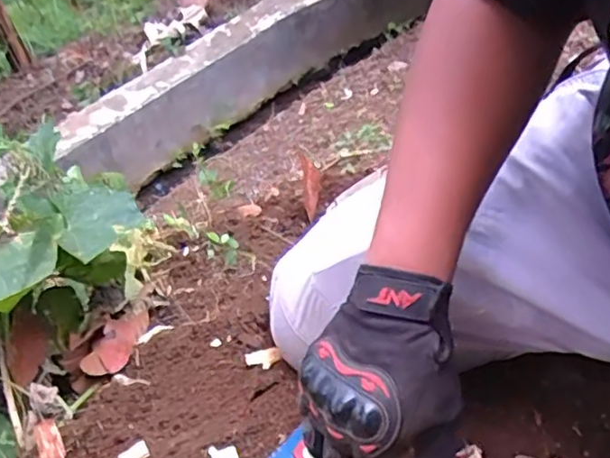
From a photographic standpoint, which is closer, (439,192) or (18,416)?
(439,192)

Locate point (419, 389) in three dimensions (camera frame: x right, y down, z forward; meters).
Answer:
(0.072, 0.104, 0.398)

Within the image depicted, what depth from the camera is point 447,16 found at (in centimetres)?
44.0

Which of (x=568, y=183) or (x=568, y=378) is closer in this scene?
(x=568, y=183)

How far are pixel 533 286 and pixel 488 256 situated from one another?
4.0 cm

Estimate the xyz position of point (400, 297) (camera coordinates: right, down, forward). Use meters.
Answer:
(0.061, 0.046, 0.407)

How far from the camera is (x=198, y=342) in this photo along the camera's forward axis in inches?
29.69

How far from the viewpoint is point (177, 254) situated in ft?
3.54

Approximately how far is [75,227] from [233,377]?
11.17 inches

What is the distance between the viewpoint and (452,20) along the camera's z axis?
0.44 metres

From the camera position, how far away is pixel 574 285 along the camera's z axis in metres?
0.47

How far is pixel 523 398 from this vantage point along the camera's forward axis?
2.030 ft

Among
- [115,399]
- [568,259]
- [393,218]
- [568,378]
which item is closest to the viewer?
[393,218]

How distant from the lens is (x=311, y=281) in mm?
626

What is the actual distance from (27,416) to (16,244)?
231 mm

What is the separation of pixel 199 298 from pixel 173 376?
17.0 cm

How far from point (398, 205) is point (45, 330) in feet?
1.91

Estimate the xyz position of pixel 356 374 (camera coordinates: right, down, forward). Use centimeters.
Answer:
(3.3, 9.7, 40.4)

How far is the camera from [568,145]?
0.52m

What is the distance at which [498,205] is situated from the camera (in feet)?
1.73

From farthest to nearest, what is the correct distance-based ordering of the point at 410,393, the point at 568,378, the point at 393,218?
1. the point at 568,378
2. the point at 393,218
3. the point at 410,393

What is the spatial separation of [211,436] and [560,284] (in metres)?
0.38

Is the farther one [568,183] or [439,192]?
[568,183]
